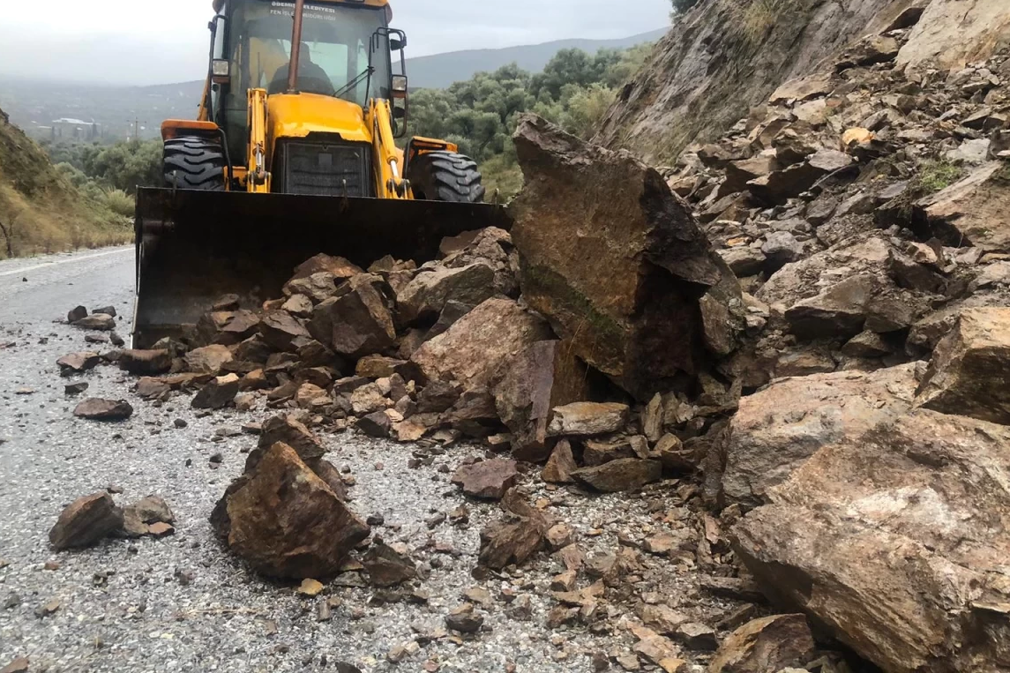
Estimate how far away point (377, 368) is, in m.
5.37
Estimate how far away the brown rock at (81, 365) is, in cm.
566.8
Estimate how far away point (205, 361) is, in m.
5.61
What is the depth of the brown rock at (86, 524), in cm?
323.2
